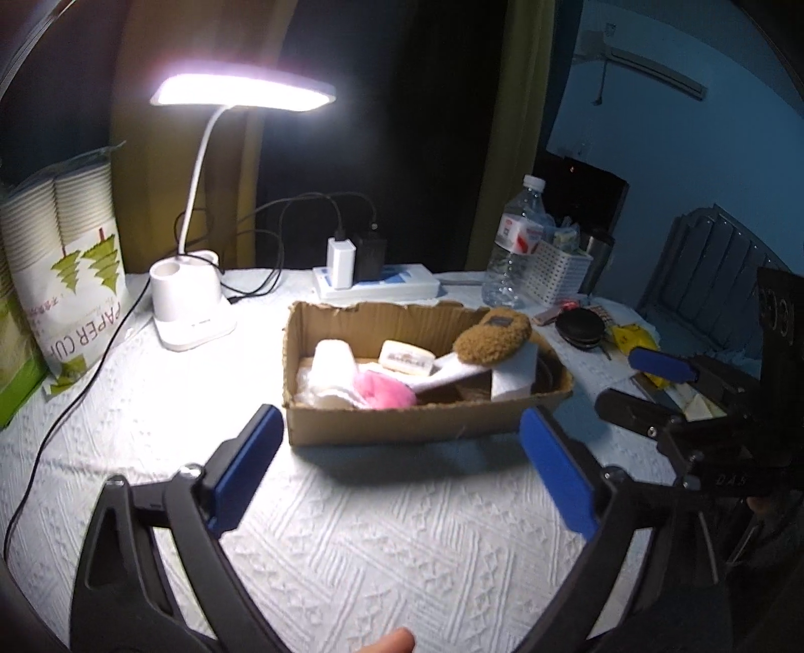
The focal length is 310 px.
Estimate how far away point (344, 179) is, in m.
0.735
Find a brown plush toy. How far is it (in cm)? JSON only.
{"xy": [498, 336], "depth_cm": 24.7}
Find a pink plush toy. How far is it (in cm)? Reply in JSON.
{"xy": [381, 391], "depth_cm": 23.1}
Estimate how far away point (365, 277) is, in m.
0.430
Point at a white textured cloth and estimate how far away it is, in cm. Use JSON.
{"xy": [445, 540], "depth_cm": 18.7}
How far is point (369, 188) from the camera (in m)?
0.787
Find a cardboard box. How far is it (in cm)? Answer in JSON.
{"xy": [447, 413], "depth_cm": 22.2}
